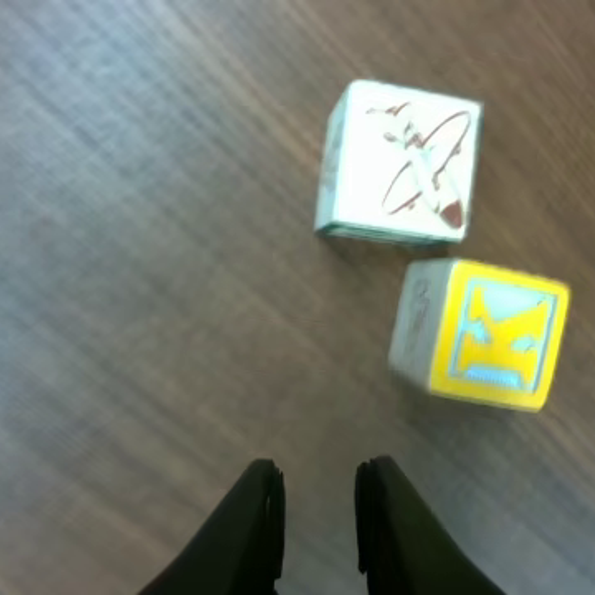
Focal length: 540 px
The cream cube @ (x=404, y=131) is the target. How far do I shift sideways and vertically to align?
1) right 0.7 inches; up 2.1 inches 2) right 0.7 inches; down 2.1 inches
1
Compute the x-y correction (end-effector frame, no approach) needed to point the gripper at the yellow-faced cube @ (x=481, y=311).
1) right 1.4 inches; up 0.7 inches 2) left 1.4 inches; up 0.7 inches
1
